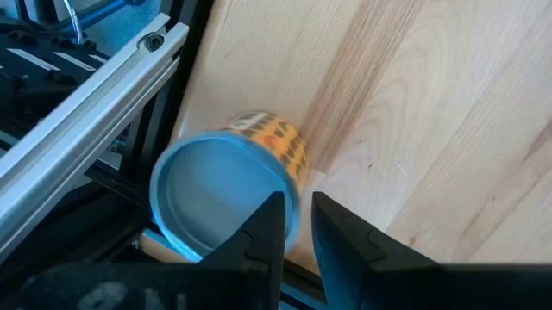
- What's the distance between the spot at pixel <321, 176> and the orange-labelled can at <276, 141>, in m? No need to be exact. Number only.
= 0.05
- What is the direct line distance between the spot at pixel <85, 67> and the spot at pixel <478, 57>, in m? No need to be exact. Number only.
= 0.32
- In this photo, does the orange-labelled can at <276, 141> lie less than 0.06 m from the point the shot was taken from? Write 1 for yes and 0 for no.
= 0
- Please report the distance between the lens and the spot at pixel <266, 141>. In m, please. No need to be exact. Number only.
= 0.12
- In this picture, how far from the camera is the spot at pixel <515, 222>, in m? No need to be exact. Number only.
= 0.15
